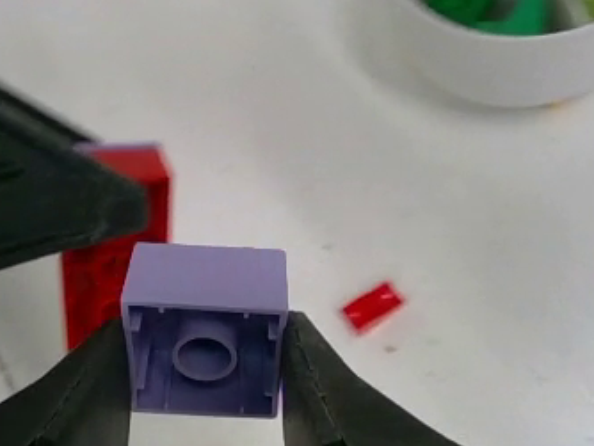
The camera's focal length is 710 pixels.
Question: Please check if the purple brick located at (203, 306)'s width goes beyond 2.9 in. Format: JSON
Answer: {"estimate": false}

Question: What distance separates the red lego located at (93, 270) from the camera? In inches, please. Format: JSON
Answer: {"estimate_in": 8.1}

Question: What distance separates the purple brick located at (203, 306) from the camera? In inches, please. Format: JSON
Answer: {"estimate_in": 5.2}

